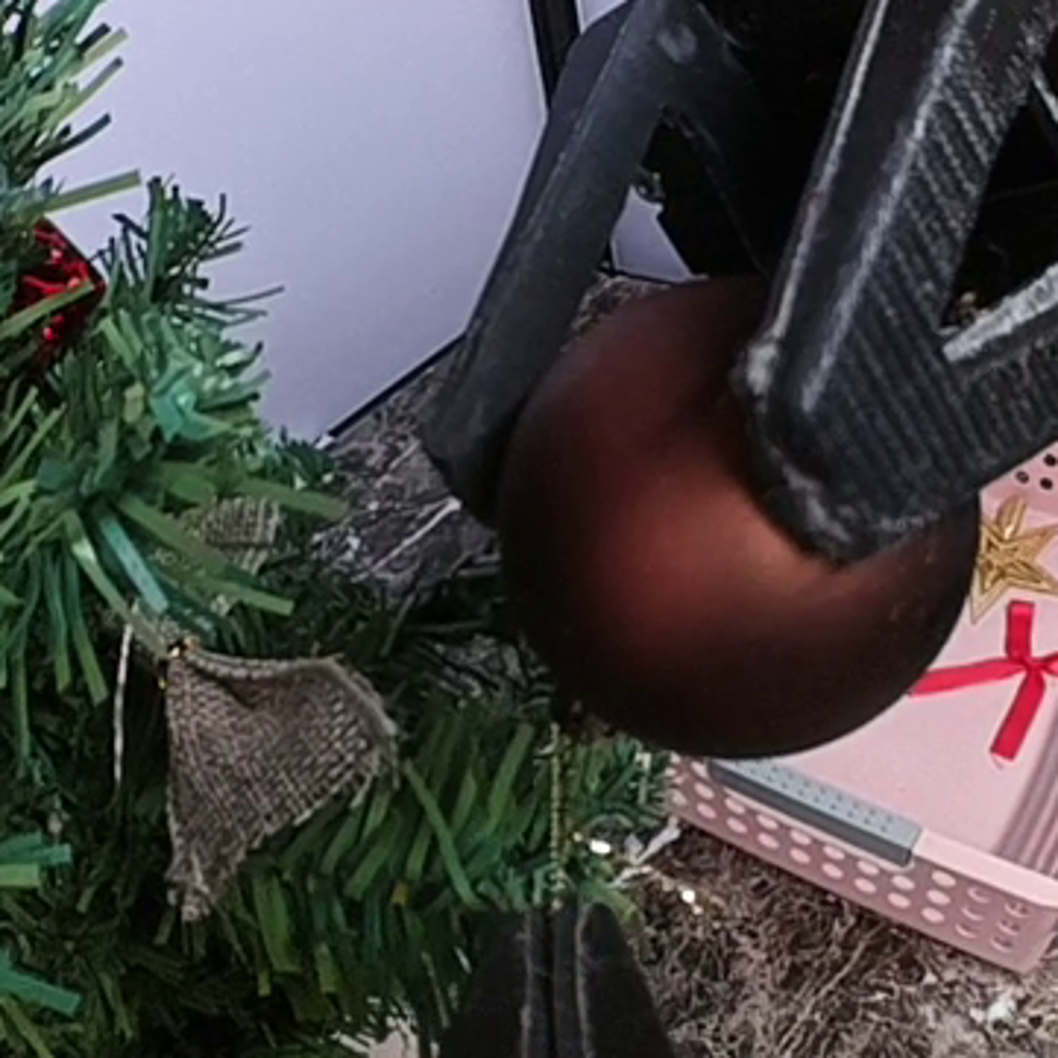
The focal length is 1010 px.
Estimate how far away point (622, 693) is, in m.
0.084
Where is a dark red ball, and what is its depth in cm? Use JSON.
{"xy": [704, 558], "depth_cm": 7.7}
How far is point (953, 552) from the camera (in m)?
0.082
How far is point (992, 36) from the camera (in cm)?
7.3
